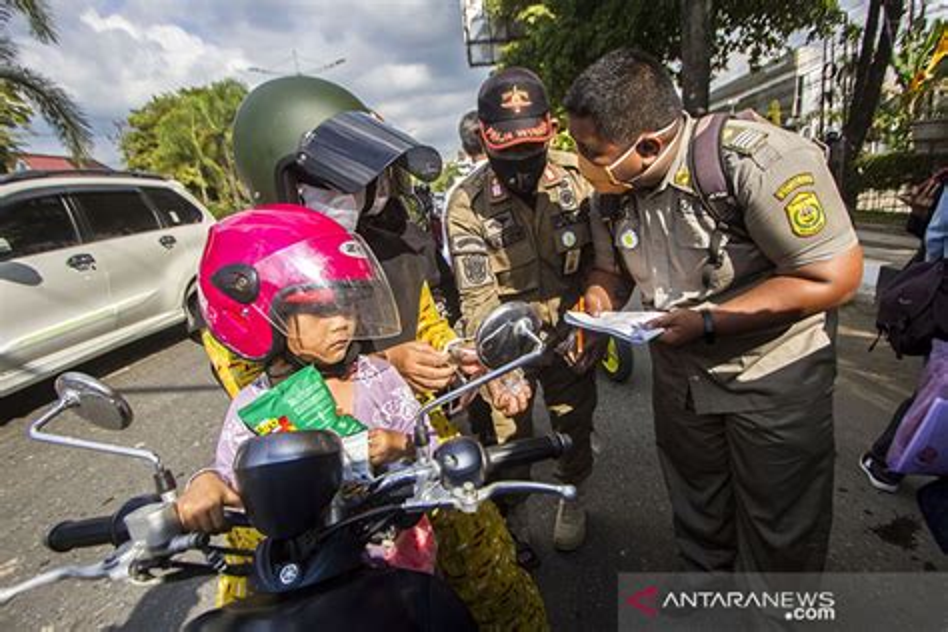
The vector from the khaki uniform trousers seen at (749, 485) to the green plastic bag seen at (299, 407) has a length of 0.974 m.
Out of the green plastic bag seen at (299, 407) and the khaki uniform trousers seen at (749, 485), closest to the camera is the green plastic bag.
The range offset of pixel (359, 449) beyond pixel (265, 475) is 0.202 m.
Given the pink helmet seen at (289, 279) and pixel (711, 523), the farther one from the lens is pixel (711, 523).
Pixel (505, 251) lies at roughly 1.725 m from the camera.
